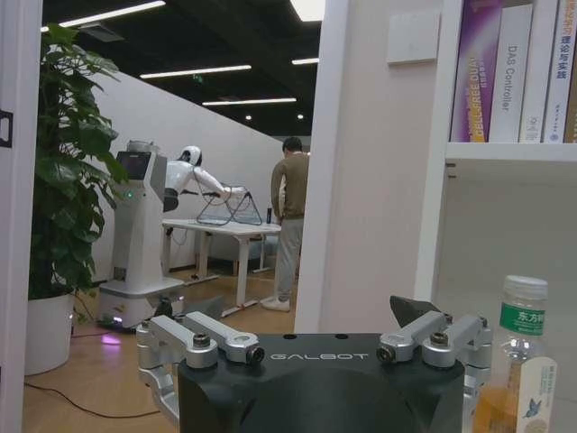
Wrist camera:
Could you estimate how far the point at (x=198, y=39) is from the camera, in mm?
~6240 mm
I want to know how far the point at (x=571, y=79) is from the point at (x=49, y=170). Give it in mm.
~1822 mm
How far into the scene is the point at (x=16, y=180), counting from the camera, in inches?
~49.4 in
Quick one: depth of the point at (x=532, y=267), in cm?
~55.0 cm
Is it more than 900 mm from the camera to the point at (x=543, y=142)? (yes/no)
No
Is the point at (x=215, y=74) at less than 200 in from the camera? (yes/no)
No
